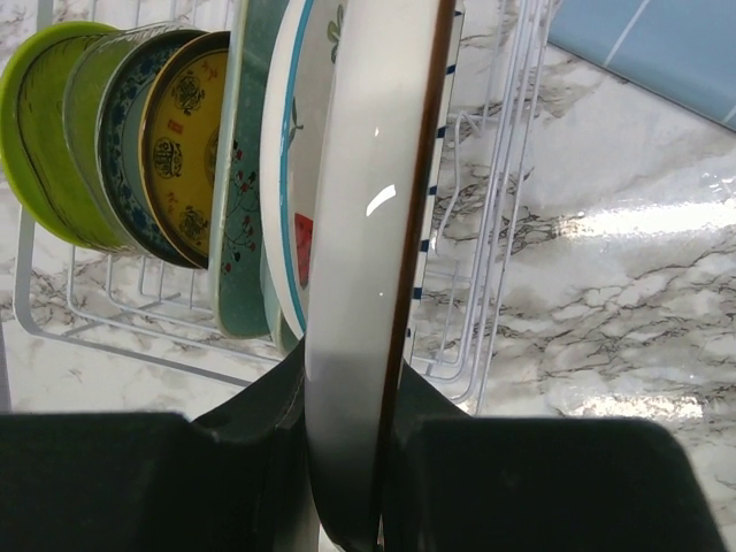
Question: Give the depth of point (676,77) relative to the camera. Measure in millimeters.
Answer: Around 287 millimeters.

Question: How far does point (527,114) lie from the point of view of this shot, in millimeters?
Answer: Around 320 millimeters.

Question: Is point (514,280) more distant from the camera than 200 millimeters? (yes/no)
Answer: Yes.

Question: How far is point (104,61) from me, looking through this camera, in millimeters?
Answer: Around 241 millimeters.

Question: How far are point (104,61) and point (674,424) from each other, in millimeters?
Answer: Around 423 millimeters.

